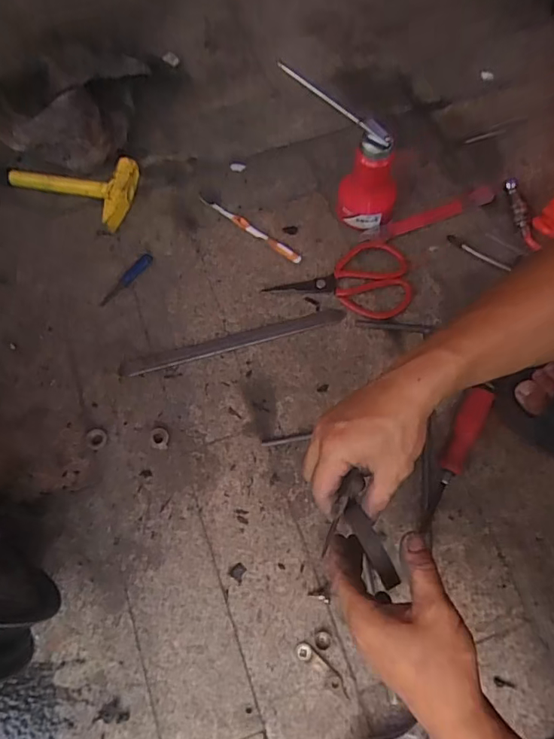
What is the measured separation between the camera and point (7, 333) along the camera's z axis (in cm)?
63.2

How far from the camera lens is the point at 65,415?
0.599 metres

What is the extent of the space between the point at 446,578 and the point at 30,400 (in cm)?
52.7

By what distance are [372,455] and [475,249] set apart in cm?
42.1

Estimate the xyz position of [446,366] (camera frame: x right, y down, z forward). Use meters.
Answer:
(0.124, -0.002, 0.359)

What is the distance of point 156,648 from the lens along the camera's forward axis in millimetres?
514

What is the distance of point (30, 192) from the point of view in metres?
0.684

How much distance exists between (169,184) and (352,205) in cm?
26.0

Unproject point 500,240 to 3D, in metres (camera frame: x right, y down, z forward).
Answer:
(0.299, -0.173, 0.658)

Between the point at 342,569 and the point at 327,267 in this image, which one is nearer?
the point at 342,569

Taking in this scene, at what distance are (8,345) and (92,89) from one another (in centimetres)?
35.2

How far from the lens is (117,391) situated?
0.608m

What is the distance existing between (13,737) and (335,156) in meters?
0.790

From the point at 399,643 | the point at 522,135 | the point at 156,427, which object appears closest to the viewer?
the point at 399,643

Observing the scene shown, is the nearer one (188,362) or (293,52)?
(188,362)

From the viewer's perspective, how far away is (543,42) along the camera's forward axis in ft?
2.613

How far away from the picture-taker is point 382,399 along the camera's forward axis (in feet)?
1.214

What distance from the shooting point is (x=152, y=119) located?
695 mm

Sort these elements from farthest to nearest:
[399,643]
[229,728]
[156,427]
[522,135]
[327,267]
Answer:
[522,135] → [327,267] → [156,427] → [229,728] → [399,643]

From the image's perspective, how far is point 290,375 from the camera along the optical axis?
612 mm

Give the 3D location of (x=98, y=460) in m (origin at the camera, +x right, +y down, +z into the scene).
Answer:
(-0.211, 0.107, 0.580)

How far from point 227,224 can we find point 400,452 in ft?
1.421

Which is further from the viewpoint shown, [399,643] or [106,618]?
[106,618]
